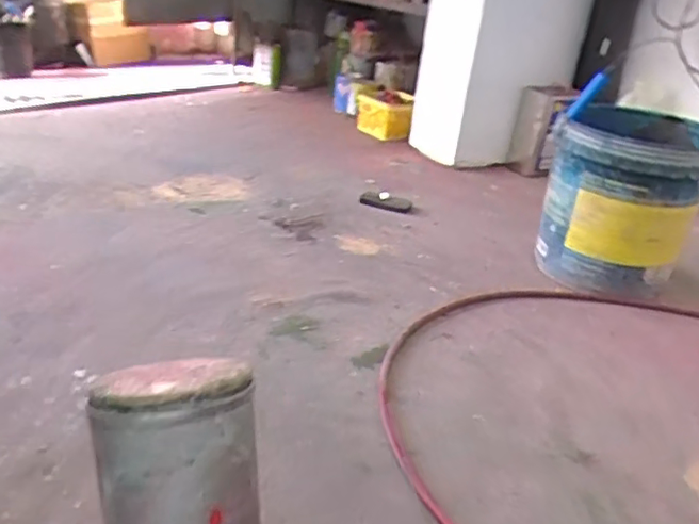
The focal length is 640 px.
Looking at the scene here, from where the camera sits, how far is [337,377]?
37.97 inches

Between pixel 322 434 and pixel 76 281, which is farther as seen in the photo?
pixel 76 281

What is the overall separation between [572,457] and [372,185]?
95.9 cm

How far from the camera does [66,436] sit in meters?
0.788

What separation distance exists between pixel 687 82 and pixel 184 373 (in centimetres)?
212.4

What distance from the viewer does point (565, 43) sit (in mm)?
2180

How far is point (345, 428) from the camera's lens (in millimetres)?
861

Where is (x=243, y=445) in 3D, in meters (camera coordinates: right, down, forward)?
(-0.049, 0.085, 0.294)

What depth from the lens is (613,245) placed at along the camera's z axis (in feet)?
4.102

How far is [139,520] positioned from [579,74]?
229.1 centimetres

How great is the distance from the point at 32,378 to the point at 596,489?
769 mm

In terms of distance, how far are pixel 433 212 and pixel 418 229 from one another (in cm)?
10.5

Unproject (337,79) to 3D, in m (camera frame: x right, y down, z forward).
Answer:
(-0.053, -0.778, 2.729)

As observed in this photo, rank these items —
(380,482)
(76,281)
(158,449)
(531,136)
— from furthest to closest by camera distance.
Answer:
(531,136) → (76,281) → (380,482) → (158,449)

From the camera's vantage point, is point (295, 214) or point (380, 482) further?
point (295, 214)

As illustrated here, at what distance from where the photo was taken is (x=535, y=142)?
2.005 metres

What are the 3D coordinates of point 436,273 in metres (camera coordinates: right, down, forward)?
(0.176, 0.023, 1.315)

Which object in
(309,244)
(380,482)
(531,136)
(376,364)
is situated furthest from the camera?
(531,136)

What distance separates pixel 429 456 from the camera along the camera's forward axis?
0.835m

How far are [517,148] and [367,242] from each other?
86.2 centimetres

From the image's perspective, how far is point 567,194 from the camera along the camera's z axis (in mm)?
1282

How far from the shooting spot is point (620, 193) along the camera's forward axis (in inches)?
47.90

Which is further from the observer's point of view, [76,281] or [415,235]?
[415,235]
